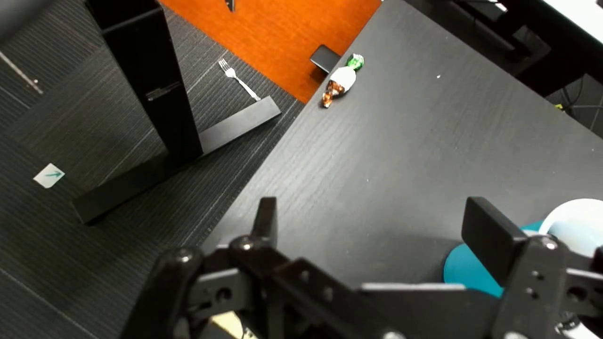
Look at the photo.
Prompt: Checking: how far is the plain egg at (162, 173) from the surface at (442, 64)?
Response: not in frame

